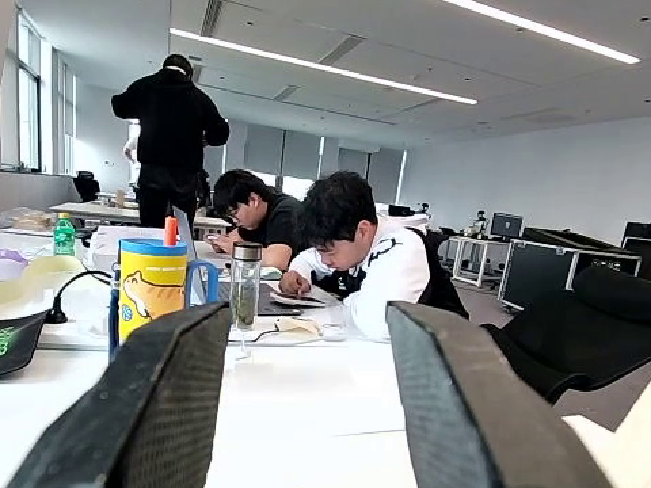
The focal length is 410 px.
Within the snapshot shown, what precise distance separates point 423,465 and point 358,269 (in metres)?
1.07

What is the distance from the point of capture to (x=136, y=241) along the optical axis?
20.23 inches

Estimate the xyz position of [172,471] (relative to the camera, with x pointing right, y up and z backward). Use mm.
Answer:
(-25, -37, -62)

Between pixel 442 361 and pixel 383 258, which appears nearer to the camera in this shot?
pixel 442 361

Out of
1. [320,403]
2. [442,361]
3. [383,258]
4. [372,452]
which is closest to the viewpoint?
[442,361]

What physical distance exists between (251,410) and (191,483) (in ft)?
1.60

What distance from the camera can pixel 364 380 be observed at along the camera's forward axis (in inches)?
26.05

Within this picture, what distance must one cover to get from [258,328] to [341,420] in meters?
0.37

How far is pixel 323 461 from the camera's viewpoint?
43.0 cm

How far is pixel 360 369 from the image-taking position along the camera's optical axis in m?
0.71

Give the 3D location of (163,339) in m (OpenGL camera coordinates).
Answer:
(-0.028, -0.017, -0.069)

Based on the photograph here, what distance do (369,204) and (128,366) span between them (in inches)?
39.48

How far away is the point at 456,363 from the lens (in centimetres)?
6.5

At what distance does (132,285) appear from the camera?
0.50m

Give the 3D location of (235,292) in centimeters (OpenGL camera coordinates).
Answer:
(-19.2, -10.3, -85.6)

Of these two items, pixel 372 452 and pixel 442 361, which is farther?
pixel 372 452

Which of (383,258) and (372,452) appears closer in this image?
(372,452)

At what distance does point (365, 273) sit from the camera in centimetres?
102.8

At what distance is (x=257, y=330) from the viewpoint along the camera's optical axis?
2.778 feet

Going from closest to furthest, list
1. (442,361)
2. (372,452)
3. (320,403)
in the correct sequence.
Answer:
(442,361), (372,452), (320,403)

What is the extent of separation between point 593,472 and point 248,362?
0.67m

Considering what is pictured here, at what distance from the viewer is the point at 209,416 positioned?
8.1cm

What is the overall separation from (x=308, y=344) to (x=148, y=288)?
0.37 m
